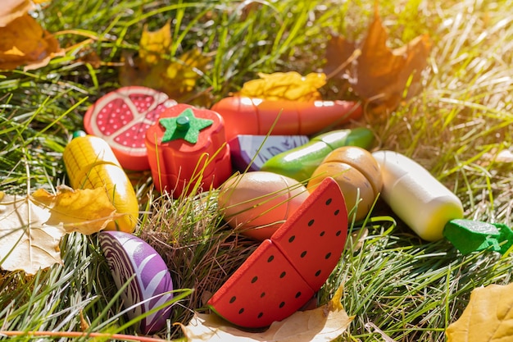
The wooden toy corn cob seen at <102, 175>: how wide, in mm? 32 millimetres
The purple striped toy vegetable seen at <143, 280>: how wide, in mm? 29 millimetres
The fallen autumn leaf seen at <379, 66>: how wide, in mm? 76 millimetres
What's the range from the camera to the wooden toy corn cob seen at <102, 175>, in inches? 20.4 inches
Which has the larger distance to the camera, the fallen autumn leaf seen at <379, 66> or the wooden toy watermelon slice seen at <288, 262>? The fallen autumn leaf
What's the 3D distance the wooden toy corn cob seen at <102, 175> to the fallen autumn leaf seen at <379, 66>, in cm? 22.6 centimetres
